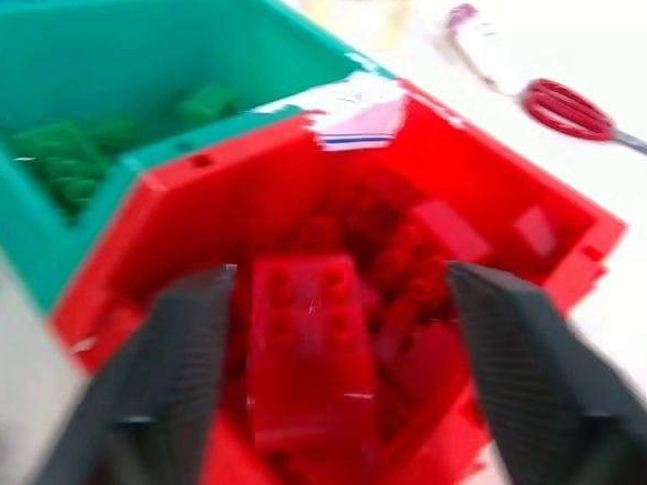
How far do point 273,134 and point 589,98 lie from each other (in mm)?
427

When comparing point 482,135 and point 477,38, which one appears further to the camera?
point 477,38

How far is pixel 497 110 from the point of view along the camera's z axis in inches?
15.66

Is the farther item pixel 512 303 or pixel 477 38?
pixel 477 38

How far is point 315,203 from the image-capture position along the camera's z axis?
0.654 feet

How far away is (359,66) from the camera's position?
215 millimetres

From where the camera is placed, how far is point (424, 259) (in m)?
0.176

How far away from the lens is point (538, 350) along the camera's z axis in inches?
2.57

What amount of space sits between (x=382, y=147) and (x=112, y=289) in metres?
0.137

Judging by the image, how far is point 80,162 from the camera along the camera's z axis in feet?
0.656

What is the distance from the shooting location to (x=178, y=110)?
0.259 metres

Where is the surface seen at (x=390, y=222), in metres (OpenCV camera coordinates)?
(0.031, -0.009, 0.204)

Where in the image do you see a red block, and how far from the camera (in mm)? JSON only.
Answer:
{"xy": [305, 332], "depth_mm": 128}

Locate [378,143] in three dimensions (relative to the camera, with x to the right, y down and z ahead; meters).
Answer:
(0.026, -0.047, 0.209)

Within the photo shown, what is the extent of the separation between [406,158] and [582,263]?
0.305 ft

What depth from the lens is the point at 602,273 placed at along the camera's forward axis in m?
0.162

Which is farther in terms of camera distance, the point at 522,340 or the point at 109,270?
the point at 109,270

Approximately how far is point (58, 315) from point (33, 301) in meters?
0.020
